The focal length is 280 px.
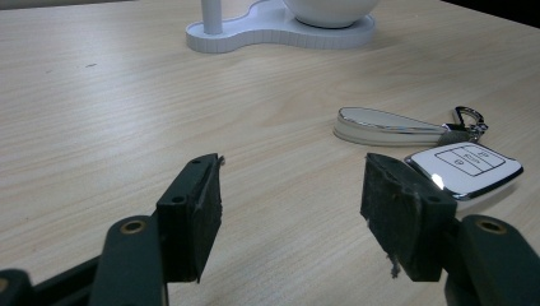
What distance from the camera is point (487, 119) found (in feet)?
0.748

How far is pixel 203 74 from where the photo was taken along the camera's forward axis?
0.252 m

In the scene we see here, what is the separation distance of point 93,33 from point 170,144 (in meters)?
0.222

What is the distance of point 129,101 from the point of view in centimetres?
21.2

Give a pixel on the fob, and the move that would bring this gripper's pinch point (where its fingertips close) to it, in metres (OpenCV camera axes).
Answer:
(465,167), offset (0.101, 0.002, 0.042)

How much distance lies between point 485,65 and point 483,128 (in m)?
0.156

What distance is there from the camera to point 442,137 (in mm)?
184

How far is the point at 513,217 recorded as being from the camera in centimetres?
15.2

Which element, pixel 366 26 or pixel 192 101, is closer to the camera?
pixel 192 101

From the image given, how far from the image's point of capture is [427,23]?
1.307 feet

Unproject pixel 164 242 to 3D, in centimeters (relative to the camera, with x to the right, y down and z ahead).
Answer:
(-2.6, 2.2, 6.8)

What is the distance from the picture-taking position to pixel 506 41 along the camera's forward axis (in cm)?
36.3

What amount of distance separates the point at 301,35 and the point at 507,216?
9.63 inches

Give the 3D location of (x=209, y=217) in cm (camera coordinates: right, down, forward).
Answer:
(-1.8, 1.9, 8.2)

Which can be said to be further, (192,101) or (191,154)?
(192,101)

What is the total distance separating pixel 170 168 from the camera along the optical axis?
0.537 ft

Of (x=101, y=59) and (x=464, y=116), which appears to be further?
(x=101, y=59)

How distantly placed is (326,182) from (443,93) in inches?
6.83
